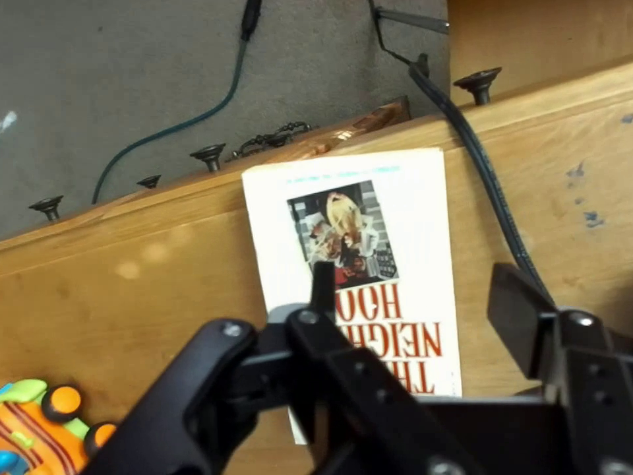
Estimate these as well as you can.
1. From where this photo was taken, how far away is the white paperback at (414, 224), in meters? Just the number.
0.250
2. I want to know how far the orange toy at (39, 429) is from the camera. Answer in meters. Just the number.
0.355
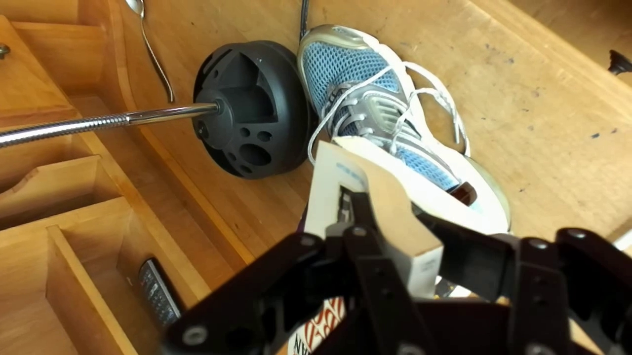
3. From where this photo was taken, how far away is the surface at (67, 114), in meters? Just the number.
0.468
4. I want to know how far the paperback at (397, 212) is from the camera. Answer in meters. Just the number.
0.140
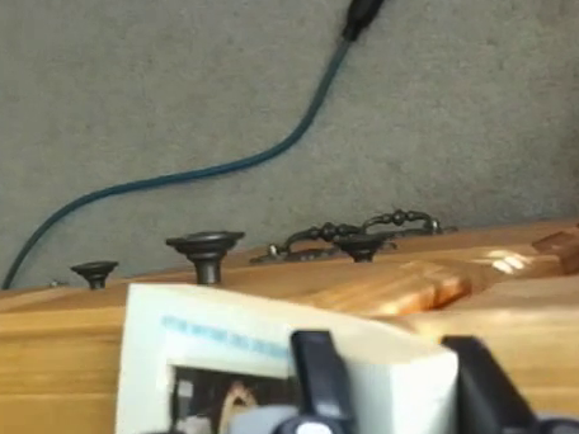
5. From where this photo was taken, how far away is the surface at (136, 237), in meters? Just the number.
1.183
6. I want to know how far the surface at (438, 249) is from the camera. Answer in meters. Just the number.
0.641
